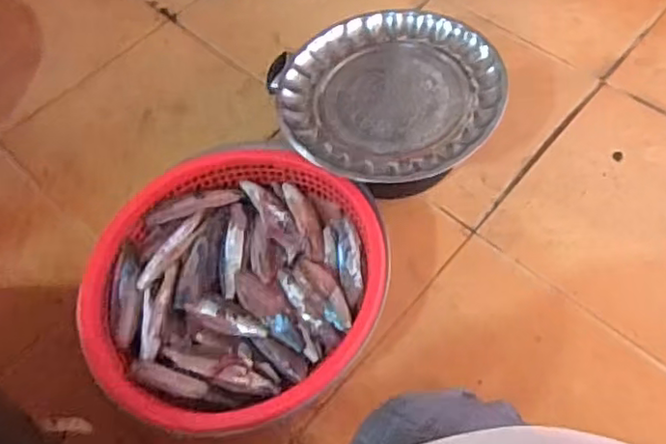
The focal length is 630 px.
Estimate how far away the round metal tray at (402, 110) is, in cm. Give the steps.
Opposite edges: (266, 86), (508, 86)
Real span ≈ 35.4 cm
Span in pixels = 508 − 266 = 242 px
Distance from the camera = focal length × real span / span in pixels = 630 × 35.4 / 242 = 92.2 cm
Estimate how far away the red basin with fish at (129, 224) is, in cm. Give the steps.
Opposite edges: (77, 292), (386, 290)
Real span ≈ 43.4 cm
Span in pixels = √((386 − 77)² + (292 − 290)²) = 309 px
Distance from the camera = focal length × real span / span in pixels = 630 × 43.4 / 309 = 88.5 cm
